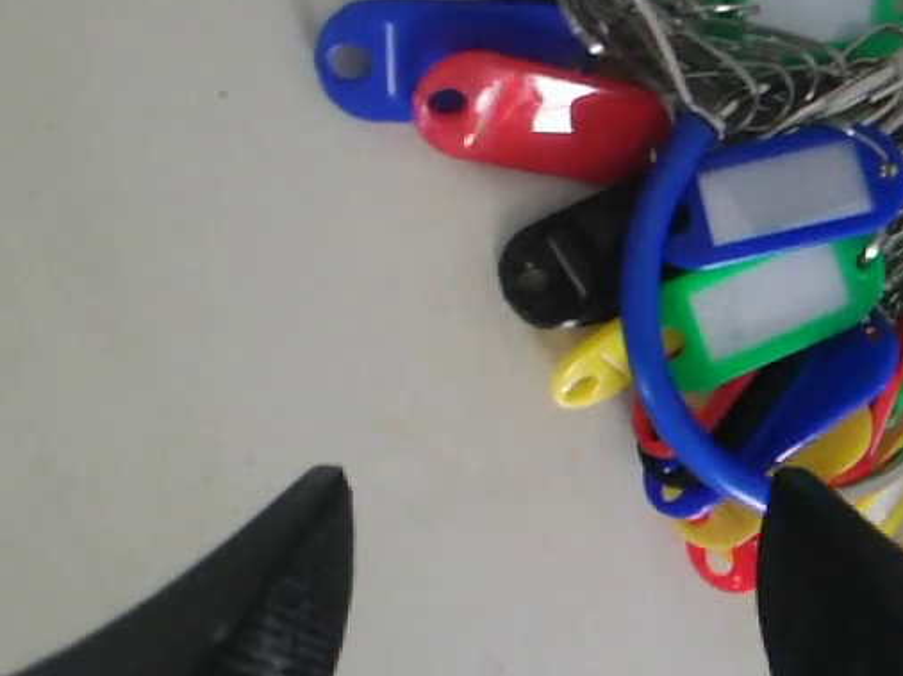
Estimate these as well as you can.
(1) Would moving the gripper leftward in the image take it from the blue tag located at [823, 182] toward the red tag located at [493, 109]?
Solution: yes
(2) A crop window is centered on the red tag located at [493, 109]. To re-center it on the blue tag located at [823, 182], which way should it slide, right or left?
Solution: right
